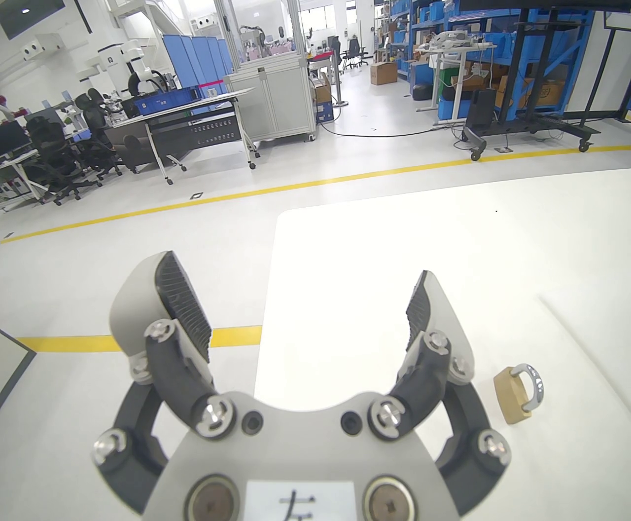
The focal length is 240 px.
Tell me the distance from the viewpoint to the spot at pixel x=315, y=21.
4.694 m
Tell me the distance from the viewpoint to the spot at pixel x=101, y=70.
3.165 m
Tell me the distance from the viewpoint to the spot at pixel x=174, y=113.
2.544 m
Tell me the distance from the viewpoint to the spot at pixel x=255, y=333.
1.119 m
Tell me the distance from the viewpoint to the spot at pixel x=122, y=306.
0.085 m
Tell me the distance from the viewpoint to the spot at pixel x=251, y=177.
2.501 m
